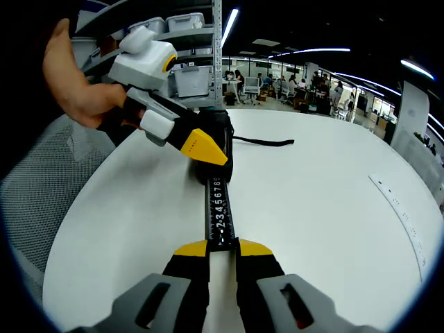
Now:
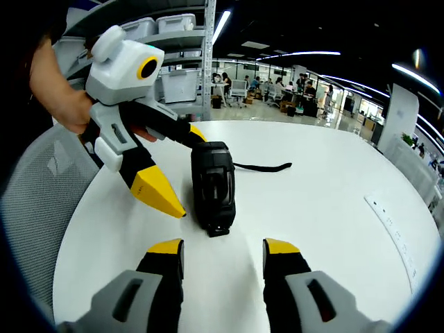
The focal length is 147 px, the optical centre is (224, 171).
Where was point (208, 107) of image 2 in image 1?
[220, 100]
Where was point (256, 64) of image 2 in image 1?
[268, 62]
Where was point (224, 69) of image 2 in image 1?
[236, 66]
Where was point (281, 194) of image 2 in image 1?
[281, 163]
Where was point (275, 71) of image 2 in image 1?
[288, 68]
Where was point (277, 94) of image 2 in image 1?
[290, 91]
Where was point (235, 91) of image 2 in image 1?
[248, 88]
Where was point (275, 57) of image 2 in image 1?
[286, 55]
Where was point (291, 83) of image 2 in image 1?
[303, 80]
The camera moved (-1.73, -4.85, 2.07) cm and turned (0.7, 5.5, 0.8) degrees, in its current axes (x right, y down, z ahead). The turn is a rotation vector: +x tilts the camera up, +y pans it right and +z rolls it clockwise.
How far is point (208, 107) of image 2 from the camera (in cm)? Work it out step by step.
Same point in image 1: (220, 100)
Lens distortion: too large to triangulate
Estimated depth: about 89.8 cm
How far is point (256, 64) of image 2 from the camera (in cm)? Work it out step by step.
Same point in image 1: (268, 62)
Lens distortion: too large to triangulate
Estimated depth: about 486.6 cm
